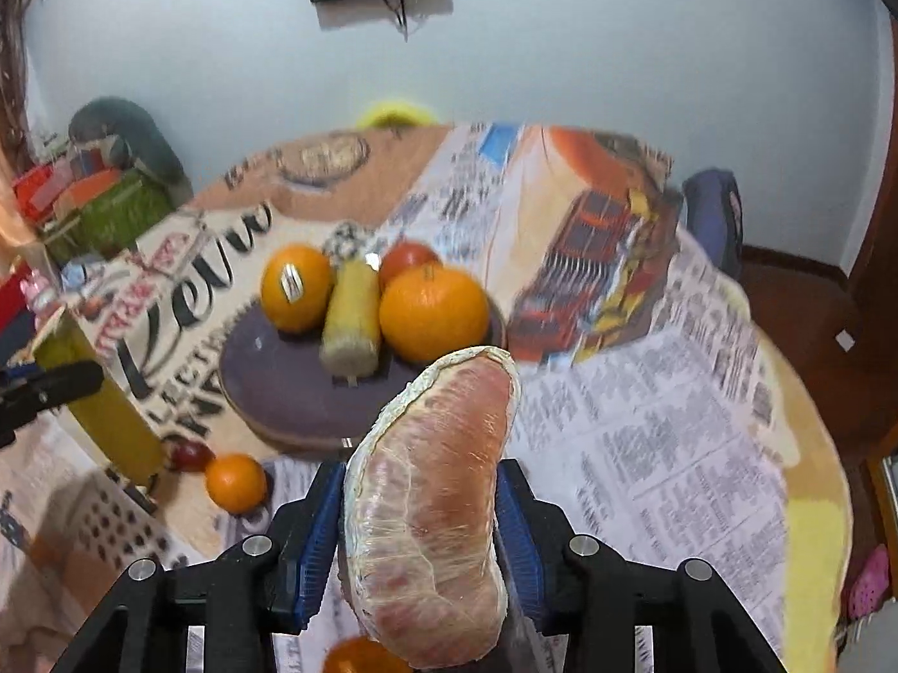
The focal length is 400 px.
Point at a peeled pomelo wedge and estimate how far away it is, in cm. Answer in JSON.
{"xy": [422, 582], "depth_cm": 8.8}
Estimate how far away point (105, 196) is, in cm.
99.8
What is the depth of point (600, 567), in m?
0.066
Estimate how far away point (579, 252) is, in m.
0.309
